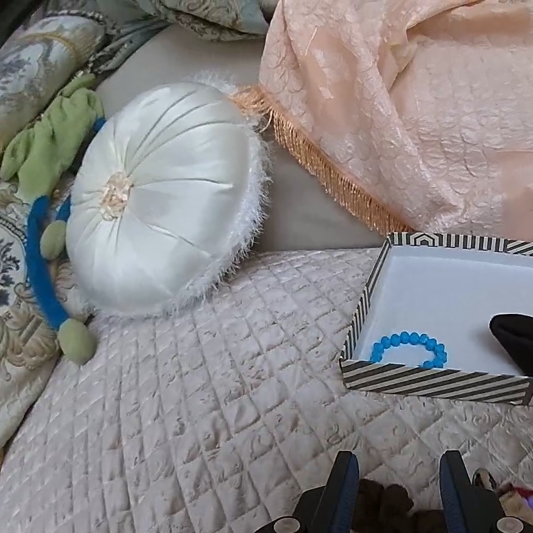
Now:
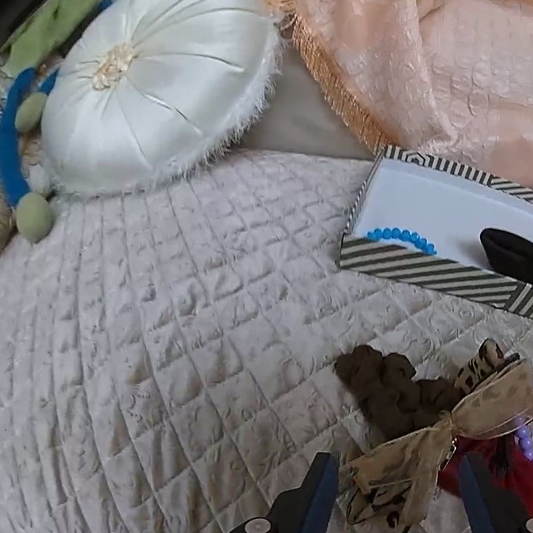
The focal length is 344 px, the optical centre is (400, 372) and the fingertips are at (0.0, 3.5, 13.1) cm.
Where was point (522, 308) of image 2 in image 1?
out of view
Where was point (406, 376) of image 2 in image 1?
[400, 512]
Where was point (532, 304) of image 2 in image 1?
out of view
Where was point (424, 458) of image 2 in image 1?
out of view
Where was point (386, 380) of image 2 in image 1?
[379, 519]
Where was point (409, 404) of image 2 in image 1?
out of view
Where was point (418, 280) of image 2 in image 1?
[426, 392]
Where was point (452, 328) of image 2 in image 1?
[463, 441]
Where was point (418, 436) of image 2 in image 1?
out of view
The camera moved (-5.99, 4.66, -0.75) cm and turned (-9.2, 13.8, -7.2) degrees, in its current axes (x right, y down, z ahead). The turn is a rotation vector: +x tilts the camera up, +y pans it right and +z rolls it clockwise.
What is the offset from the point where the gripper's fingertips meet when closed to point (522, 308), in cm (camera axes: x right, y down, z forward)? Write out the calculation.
Same point in image 1: out of view, so can't triangulate
Depth by eye ≈ 28.8 cm
Right of the camera ≈ 10.8 cm
Down from the camera ≈ -5.8 cm
From the fingertips = (right, down, depth) − fingertips = (10.8, -5.8, 28.8) − (0.0, 3.5, 13.1) = (10.8, -9.3, 15.7) cm
Between the fingers? no
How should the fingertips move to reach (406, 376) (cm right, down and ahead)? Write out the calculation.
Same point in image 1: (400, 512)
Lens distortion: small
Corrected for the turn = (400, 512) rotated by (9.2, -13.8, 7.2) degrees = (304, 448)
Parallax in x = 304 − 406 = -102 px
Pixels from centre = 304 − 400 = -96 px
Depth = (focal length × move right − pixels from centre × move ahead) / parallax = (344 × (-5.99) − (-96) × (-0.75)) / (-102) = (-2060.56 − 72) / (-102) = -2132.56 / (-102) = 20.9 cm
Right of the camera = (x − centre x) × depth / focal length = (406 − 400) × 20.9 / 344 = 0.4 cm
Down from the camera = (y − centre y) × depth / focal length = (376 − 372) × 20.9 / 344 = 0.2 cm
From the fingertips = (right, down, depth) − fingertips = (0.4, 0.2, 20.9) − (0.0, 3.5, 13.1) = (0.4, -3.3, 7.8) cm
Between the fingers? no
